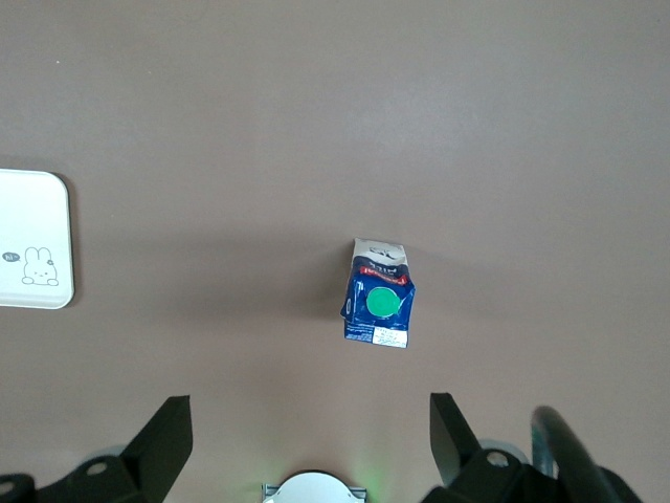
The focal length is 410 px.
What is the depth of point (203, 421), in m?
0.700
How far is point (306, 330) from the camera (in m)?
0.660
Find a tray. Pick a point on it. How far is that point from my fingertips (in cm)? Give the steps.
Where the fingertips would meet: at (310, 400), depth ≈ 16.4 cm
Tray: at (32, 240), depth ≈ 63.9 cm
Forward = object depth − fingertip depth = 63.9 − 16.4 = 47.5 cm
Right of the fingertips ≈ -47.4 cm
Down from the fingertips ≈ -8.0 cm
Straight-line distance = √(forward² + right² + down²) = √(47.5² + (-47.4)² + (-8.0)²) = 67.6 cm
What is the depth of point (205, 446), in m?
0.710
